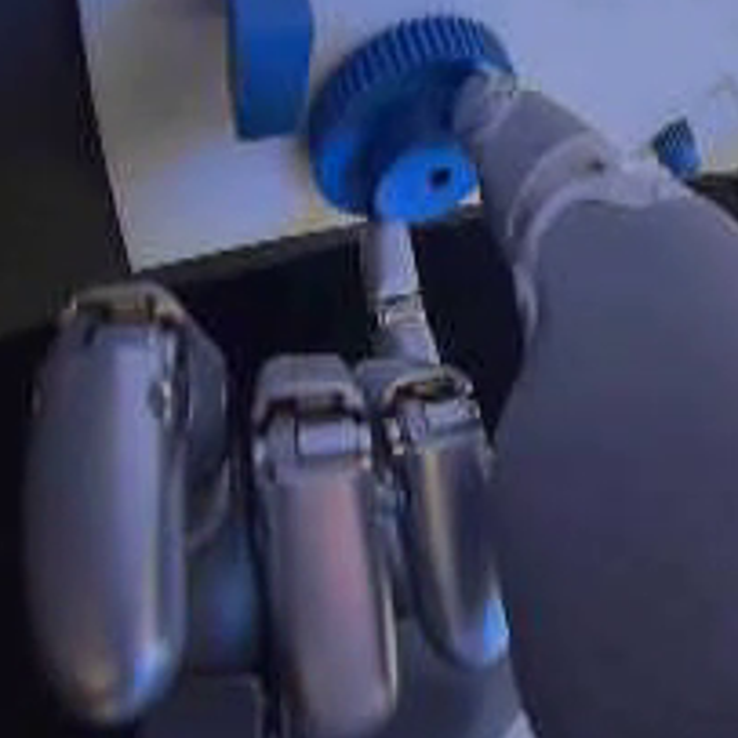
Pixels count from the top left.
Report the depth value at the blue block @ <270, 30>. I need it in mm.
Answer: Roughly 66 mm from the viewpoint.
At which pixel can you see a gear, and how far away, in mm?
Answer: <412, 114>, 117 mm
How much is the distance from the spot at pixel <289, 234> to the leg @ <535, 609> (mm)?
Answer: I can't answer that: there isn't a leg in the photo.
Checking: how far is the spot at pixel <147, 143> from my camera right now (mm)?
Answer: About 111 mm.
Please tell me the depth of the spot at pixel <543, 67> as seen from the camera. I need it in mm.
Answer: Close to 132 mm.
